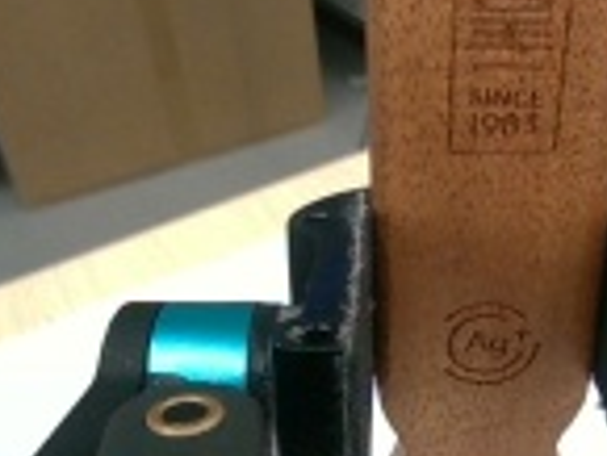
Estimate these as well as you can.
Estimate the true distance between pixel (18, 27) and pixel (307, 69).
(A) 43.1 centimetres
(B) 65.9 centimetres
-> B
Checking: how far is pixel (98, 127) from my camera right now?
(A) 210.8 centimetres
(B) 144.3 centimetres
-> A
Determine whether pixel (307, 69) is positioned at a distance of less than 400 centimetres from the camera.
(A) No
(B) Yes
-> B
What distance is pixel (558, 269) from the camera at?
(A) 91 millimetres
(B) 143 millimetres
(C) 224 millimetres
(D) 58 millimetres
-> A
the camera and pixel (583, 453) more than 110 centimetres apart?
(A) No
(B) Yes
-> A
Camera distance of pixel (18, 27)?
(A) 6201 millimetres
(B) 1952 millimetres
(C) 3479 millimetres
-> B
